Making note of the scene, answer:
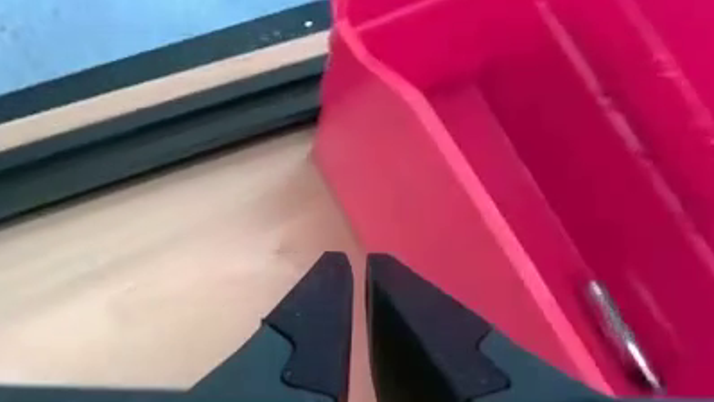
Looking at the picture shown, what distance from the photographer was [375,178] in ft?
0.570

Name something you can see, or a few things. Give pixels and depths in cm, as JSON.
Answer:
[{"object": "black frame rail", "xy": [103, 135], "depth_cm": 18.7}]

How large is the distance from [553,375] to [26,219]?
18.3 centimetres

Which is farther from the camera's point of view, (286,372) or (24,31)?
(24,31)

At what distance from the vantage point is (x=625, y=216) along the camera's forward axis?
214mm

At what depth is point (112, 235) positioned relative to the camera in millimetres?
195

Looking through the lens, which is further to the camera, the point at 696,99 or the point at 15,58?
the point at 15,58

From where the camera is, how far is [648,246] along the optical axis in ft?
0.690

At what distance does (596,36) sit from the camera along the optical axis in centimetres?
19.9

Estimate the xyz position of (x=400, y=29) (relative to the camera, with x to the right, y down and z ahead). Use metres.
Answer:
(0.012, -0.050, 0.172)

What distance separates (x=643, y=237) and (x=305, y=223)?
0.380ft

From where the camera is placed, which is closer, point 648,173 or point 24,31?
point 648,173

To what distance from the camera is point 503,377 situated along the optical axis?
0.211 feet

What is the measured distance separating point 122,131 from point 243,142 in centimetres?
4.5

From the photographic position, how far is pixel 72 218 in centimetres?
19.3

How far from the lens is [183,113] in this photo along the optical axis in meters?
0.196

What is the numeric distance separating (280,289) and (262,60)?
3.32 inches

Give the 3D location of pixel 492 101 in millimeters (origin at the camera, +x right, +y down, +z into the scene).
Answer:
(54, -41, 244)
